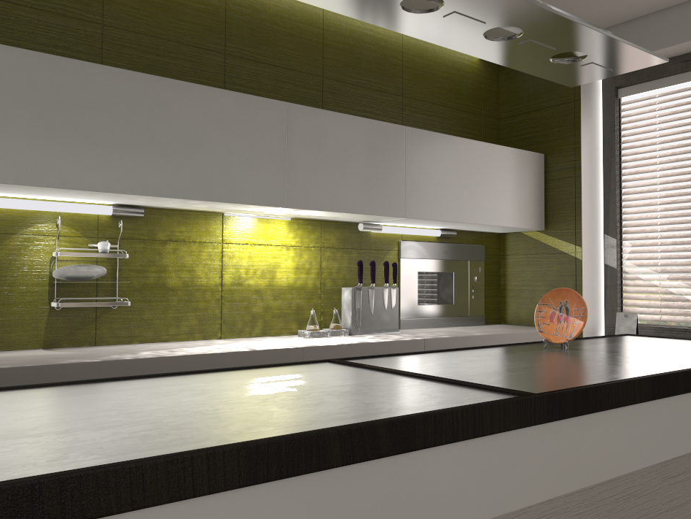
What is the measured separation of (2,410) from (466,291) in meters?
2.93

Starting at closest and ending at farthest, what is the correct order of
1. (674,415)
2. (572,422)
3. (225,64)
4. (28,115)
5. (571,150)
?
(572,422) → (674,415) → (28,115) → (225,64) → (571,150)

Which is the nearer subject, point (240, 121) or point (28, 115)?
point (28, 115)

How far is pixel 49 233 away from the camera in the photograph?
2.39 meters

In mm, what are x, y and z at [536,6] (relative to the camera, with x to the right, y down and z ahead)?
(449, -593, 1505)

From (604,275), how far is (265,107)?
2.10m

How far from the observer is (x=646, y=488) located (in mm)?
1795

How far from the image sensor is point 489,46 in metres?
1.77

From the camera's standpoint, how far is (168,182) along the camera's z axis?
2.31 metres

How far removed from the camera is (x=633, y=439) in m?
1.38

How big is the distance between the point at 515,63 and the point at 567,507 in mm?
1228

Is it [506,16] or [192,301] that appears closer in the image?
[506,16]

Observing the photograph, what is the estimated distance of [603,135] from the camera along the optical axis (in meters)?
3.54

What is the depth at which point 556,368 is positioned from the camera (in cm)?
158

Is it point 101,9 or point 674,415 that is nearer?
point 674,415

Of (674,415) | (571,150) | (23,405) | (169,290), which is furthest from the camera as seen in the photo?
(571,150)

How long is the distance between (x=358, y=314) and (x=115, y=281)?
110 cm

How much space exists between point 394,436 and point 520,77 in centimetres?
329

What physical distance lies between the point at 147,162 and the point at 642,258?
2539mm

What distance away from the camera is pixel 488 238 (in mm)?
3841

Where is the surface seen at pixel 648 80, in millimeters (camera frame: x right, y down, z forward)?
(1586, -935, 3358)

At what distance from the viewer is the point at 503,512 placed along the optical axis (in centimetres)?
112

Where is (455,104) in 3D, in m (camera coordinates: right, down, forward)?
(0.63, -0.89, 3.70)
